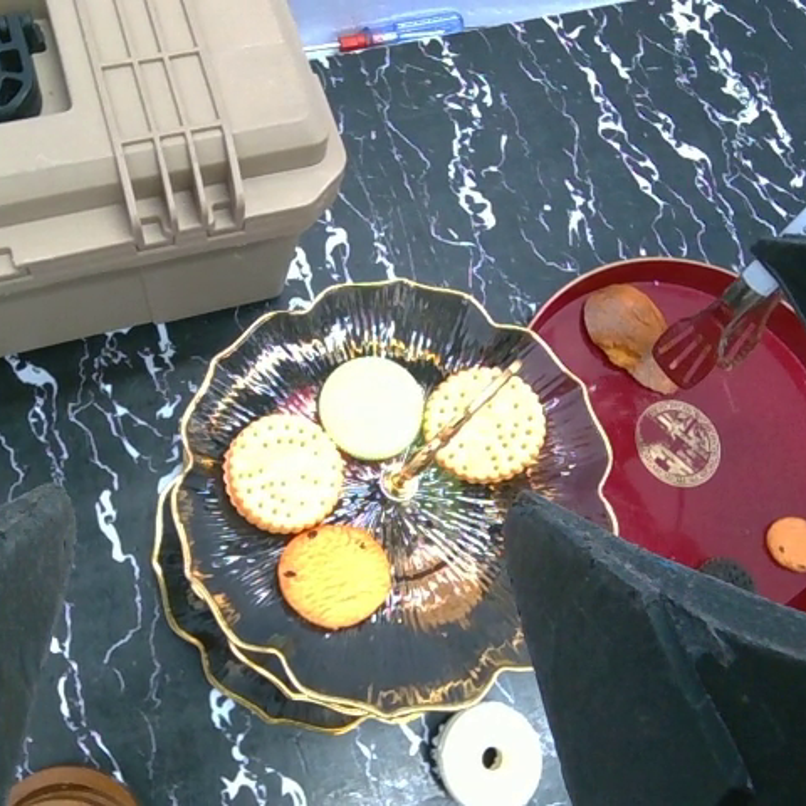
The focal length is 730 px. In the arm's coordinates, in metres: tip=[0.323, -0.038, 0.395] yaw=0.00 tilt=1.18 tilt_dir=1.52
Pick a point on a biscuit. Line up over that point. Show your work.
Biscuit: pixel (333, 570)
Spot straight below the gripper: (251, 562)
Gap right in the picture ≈ 0.031 m
Gap up in the picture ≈ -0.003 m
Picture right, in the arm's axes = (cos(yaw), sin(yaw)) = (cos(0.00), sin(0.00)) = (1.000, 0.000)
Picture up, in the arm's axes = (-sin(yaw), cos(yaw)) = (0.000, 1.000)
Move = gap right * picture right + gap up * picture up = 0.031 * (1.000, 0.000) + (-0.003) * (0.000, 1.000) = (0.031, -0.003) m
Goal = tip + move = (0.323, -0.038) + (0.031, -0.003) = (0.354, -0.041) m
Length of the move = sqrt(0.031^2 + (-0.003)^2) = 0.031 m
Already lined up (within 0.02 m)? 0.031 >= 0.02, so no
